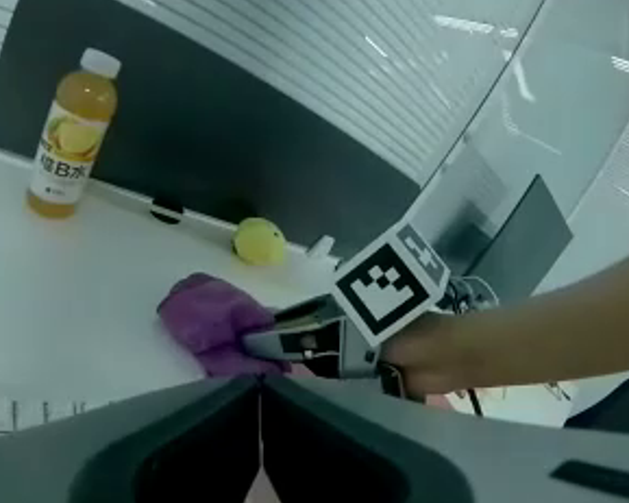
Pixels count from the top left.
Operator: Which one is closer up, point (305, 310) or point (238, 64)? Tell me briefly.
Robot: Looks like point (305, 310).
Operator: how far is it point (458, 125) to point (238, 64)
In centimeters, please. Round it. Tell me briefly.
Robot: Close to 55 cm.
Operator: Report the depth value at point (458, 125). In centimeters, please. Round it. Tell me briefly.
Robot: About 73 cm from the camera.
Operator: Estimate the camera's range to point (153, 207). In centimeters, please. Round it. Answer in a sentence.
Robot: It's roughly 45 cm from the lens.
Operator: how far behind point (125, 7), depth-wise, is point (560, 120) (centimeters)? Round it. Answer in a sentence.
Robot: I'd say 70 cm.
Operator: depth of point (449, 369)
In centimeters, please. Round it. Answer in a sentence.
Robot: Its depth is about 26 cm.
